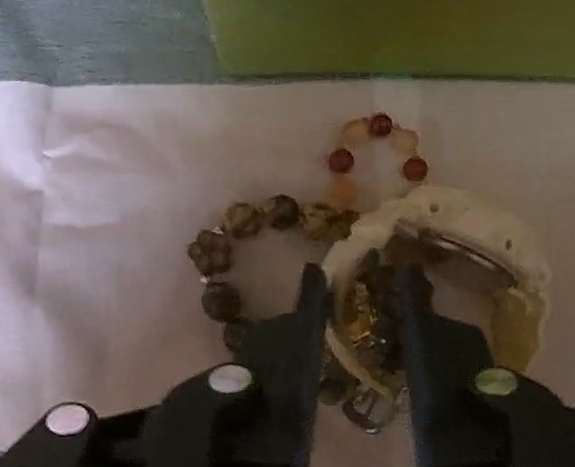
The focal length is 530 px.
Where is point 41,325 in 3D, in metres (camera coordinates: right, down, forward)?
(-0.082, 0.033, 0.162)

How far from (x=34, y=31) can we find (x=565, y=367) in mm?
231

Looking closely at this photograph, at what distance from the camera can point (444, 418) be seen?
0.07 meters

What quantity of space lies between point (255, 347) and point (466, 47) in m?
0.12

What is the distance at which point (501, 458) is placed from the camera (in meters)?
0.06

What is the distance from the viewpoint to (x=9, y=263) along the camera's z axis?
0.545 feet

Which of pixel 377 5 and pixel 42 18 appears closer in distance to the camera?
pixel 377 5

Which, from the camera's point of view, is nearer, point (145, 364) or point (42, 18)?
point (145, 364)

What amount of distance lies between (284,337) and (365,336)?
4.4 cm

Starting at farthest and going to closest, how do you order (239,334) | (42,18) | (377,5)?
(42,18) > (239,334) > (377,5)

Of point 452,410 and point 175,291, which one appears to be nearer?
point 452,410

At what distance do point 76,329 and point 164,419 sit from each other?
0.10 metres

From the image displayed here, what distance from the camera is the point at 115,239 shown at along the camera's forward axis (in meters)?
0.17

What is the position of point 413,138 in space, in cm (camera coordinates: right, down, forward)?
(4.2, -3.2, 17.2)

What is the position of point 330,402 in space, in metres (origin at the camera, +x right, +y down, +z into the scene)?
(0.012, 0.051, 0.153)

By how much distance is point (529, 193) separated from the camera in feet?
0.55

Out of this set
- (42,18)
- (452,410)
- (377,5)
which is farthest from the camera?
(42,18)

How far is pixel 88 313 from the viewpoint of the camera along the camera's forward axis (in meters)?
0.16

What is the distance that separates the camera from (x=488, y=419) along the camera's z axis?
0.07 metres

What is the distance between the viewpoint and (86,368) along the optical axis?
0.16 m

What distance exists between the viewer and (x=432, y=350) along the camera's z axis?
0.09 m

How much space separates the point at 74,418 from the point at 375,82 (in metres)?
0.14

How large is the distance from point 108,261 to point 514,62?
0.495 ft
